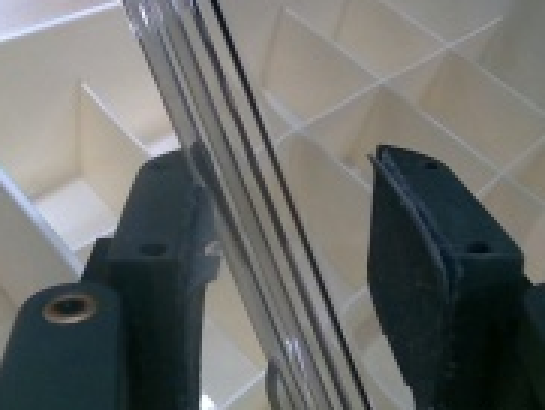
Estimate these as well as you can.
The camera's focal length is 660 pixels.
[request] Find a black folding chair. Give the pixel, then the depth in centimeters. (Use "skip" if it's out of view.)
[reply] skip
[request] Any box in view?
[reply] yes
